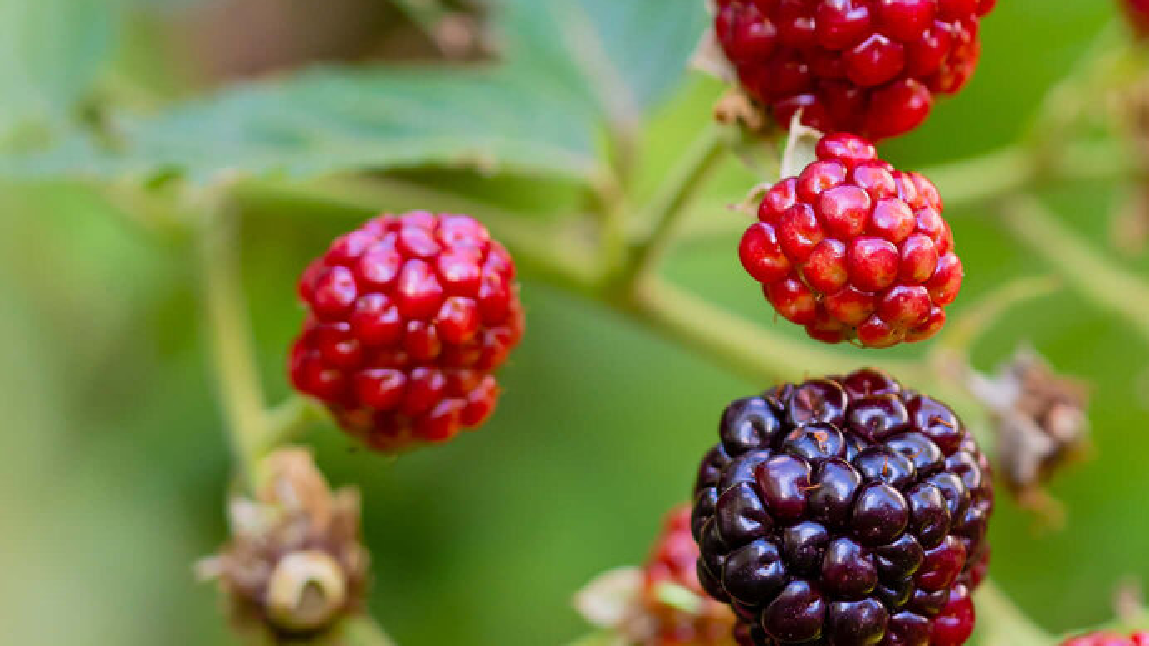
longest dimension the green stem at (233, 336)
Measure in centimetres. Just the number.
1.7
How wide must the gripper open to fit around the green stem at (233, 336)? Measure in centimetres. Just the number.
0.3
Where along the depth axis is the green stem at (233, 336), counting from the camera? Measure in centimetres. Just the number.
20.2
